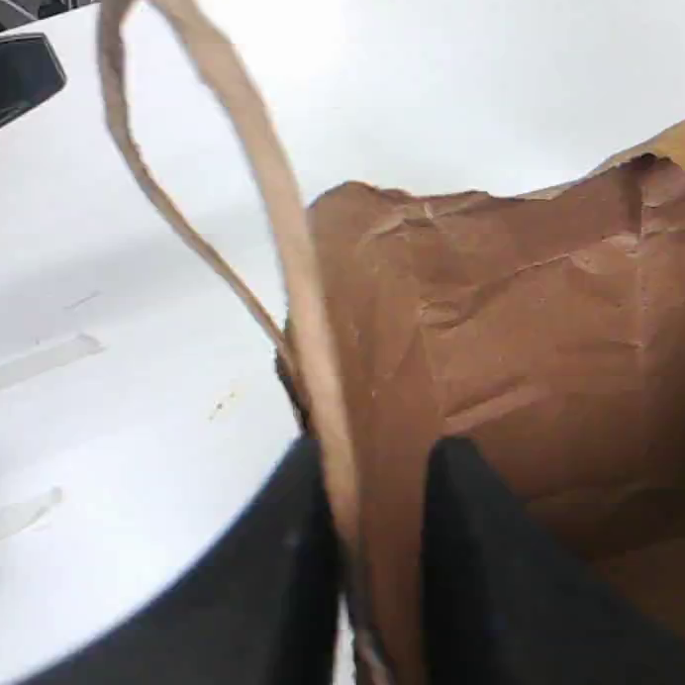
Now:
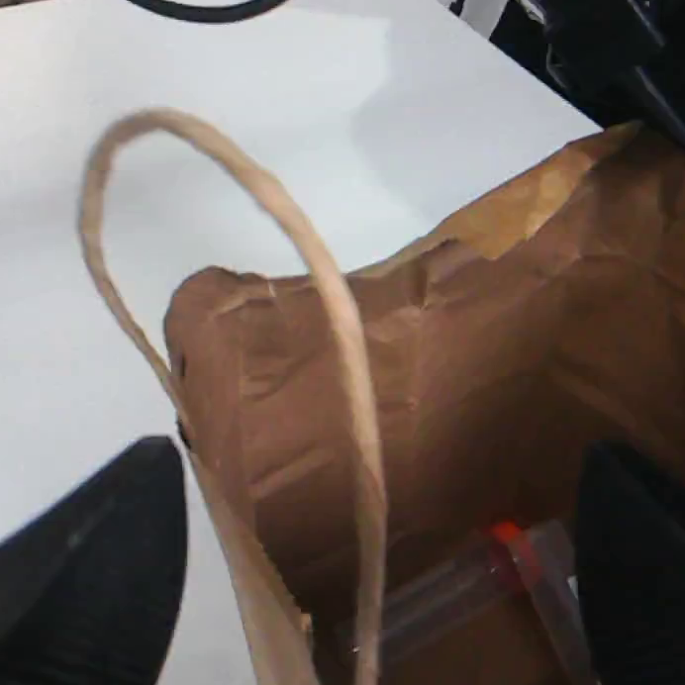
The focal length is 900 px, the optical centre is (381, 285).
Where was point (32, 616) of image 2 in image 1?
on the gripper
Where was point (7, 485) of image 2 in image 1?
[274, 428]
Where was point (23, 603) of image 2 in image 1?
on the gripper
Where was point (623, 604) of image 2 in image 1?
on the gripper
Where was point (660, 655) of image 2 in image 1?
on the gripper
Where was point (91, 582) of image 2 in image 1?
on the gripper
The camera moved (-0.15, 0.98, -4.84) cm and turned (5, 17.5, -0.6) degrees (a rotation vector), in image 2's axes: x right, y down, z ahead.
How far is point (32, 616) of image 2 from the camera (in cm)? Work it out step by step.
Match in image 1: it moves with the camera, so can't triangulate
Estimated depth ~ 7.2 cm
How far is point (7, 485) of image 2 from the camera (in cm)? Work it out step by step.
Match in image 1: (274, 428)
Lens distortion: small
Corrected for the turn = (274, 428) rotated by (-5, -17.5, 0.6) degrees = (-32, 525)
Shift in y = 525 - 485 = 40 px
Pixels from centre = 525 - 285 = 240 px
Depth = (focal length * move down - pixels from centre * move ahead) / shift = (900 * 0.98 - 240 * (-4.84)) / 40 = (882 - (-1161.6)) / 40 = 2043.6 / 40 = 51.1 cm
